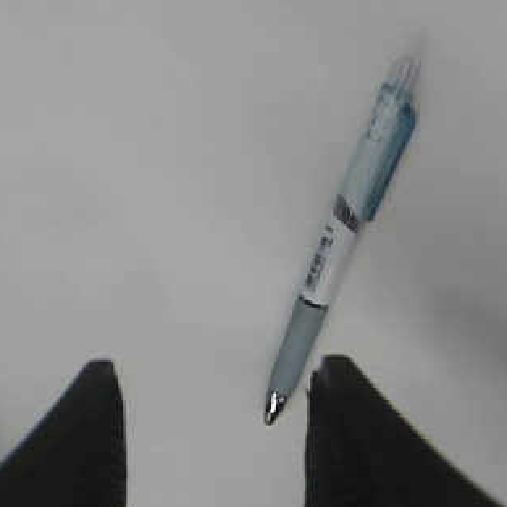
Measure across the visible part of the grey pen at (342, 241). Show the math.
Actual size ≈ 15.0 cm
Endpoints: (268, 424), (417, 59)
Size in pixels = √((417 − 268)² + (424 − 59)²) = 394 px
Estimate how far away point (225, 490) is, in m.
0.34
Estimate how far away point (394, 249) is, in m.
0.29
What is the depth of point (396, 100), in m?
0.27
